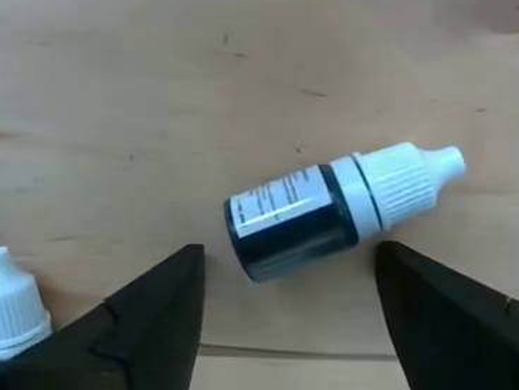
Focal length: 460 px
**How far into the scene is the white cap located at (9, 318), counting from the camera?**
9.7 cm.

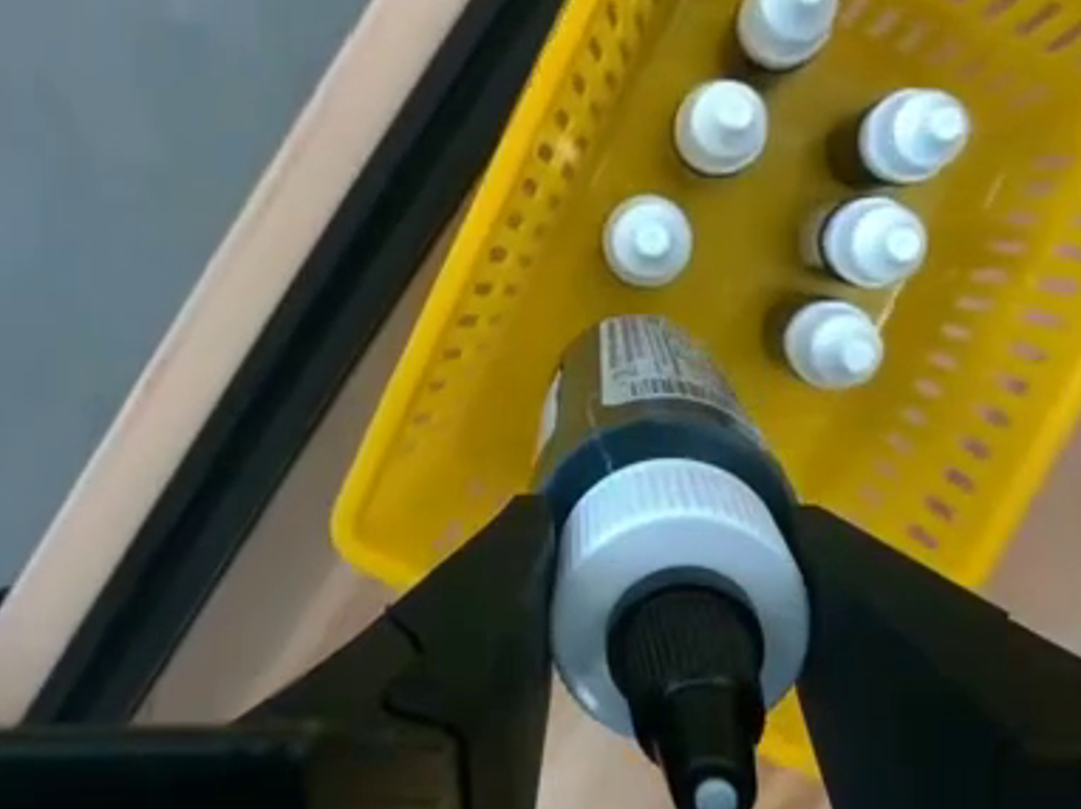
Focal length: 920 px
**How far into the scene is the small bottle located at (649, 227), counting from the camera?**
17.6 cm.

